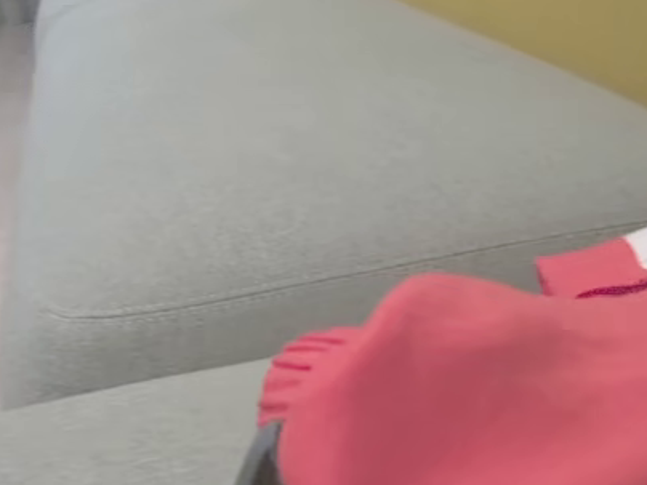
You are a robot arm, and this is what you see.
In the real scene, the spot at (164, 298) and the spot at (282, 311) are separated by 0.071 metres, point to point.
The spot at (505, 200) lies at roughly 0.535 metres from the camera.
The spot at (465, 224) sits 0.518 metres from the camera.
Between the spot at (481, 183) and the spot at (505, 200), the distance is 0.023 metres.
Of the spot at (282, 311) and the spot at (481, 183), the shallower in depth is the spot at (282, 311).
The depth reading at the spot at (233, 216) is 0.520 metres.
